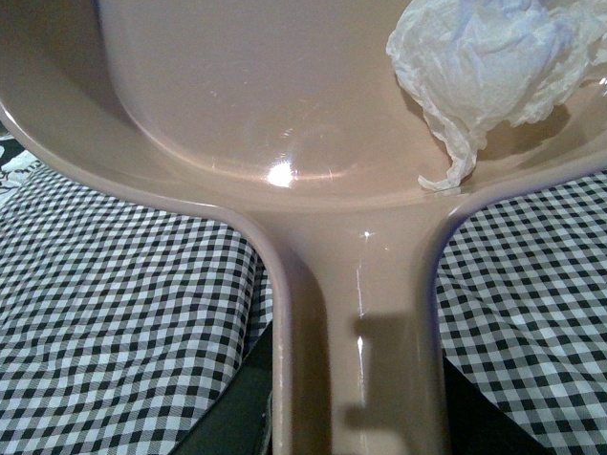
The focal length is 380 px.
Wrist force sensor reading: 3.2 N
Q: Tell me which of the point at (x=355, y=434) and the trash seen at (x=490, y=69) sits nearer to the lens.
A: the point at (x=355, y=434)
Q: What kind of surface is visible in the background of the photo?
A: A black and white checked cloth
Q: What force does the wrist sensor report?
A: 3.2 N
Q: Which is more close to camera, the checked bedsheet seen at (x=102, y=314) or the beige dustpan seen at (x=266, y=113)?
A: the beige dustpan
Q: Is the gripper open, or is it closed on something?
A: Closed on a handle
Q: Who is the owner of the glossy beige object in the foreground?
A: The photo does not show who owns it, so I cannot tell.
